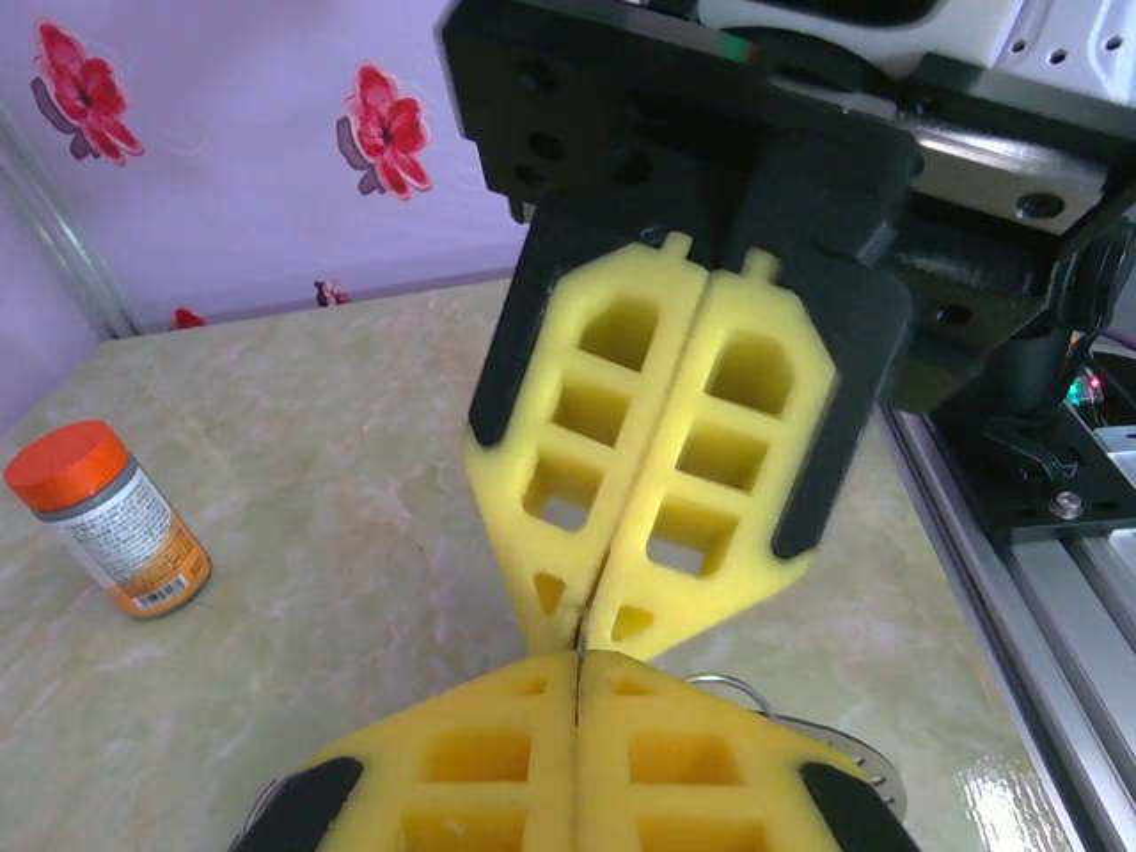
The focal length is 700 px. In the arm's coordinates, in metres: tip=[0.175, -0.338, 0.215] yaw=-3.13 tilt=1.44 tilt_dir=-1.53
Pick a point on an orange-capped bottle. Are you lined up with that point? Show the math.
Orange-capped bottle: at (77, 478)
Going straight down, the gripper lands at: (576, 643)
Gap right in the image ≈ -0.273 m
Gap up in the image ≈ 0.194 m
Image right, in the arm's axes = (cos(yaw), sin(yaw)) = (cos(-3.13), sin(-3.13)) = (-1.000, -0.012)
Image up, in the arm's axes = (-sin(yaw), cos(yaw)) = (0.012, -1.000)
Move = gap right * image right + gap up * image up = -0.273 * (-1.000, -0.012) + 0.194 * (0.012, -1.000) = (0.275, -0.191) m
New position = tip + move = (0.175, -0.338) + (0.275, -0.191) = (0.450, -0.529) m
Length of the move = sqrt(0.275^2 + (-0.191)^2) = 0.335 m
Lined up (within 0.02 m)? 0.335 >= 0.02, so no
